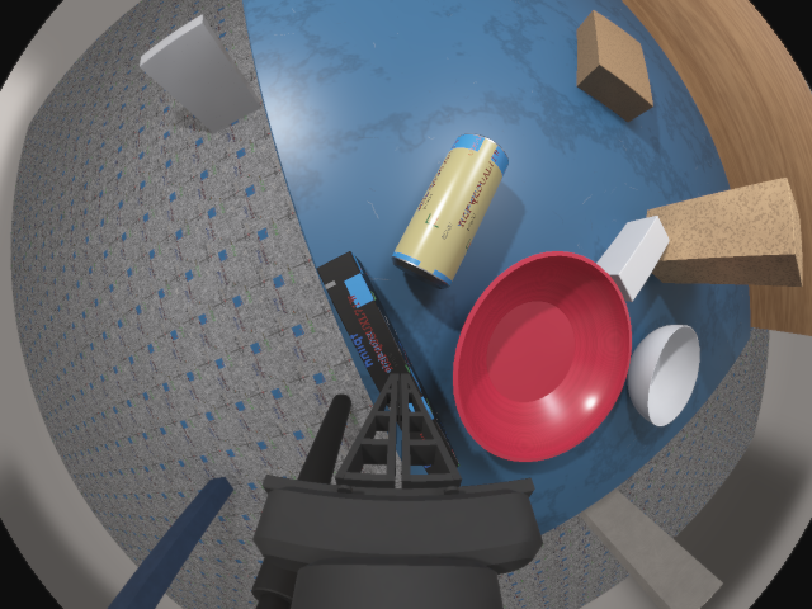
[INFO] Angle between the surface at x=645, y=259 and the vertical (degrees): 90
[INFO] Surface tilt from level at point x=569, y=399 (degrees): 41
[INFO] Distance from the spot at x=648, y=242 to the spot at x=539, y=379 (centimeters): 19.3
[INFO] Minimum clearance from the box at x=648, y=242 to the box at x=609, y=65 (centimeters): 16.9
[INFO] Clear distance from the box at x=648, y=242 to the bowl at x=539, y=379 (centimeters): 0.6
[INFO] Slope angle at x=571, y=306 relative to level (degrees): 39
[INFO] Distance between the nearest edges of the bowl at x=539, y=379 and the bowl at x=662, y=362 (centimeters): 3.3
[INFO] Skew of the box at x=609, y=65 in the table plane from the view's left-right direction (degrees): 72
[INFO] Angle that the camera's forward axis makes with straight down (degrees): 5
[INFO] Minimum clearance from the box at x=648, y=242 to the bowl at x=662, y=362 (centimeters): 7.1
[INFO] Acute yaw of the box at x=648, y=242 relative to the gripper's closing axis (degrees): 43
